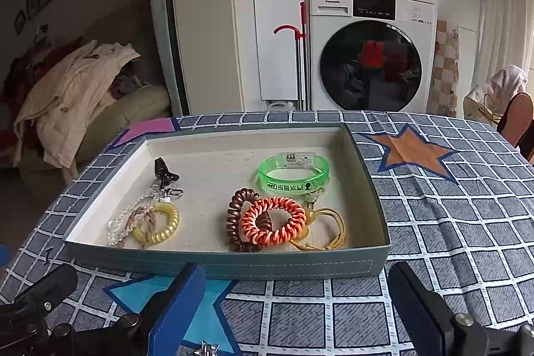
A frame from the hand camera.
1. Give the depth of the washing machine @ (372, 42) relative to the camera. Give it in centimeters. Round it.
Approximately 104 centimeters.
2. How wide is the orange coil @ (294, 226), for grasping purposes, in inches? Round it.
Approximately 2 inches.
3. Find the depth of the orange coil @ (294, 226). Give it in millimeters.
Approximately 208 millimeters.
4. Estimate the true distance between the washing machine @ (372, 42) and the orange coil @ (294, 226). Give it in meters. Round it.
Approximately 1.16 meters.
